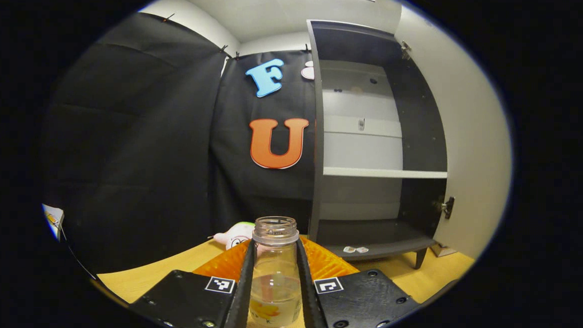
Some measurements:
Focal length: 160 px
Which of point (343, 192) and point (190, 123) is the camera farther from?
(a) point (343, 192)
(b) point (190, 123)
b
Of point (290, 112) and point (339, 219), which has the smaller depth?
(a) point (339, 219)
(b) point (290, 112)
a
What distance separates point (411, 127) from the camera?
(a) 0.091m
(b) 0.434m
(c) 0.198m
b
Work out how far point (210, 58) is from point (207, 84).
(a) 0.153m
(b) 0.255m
b
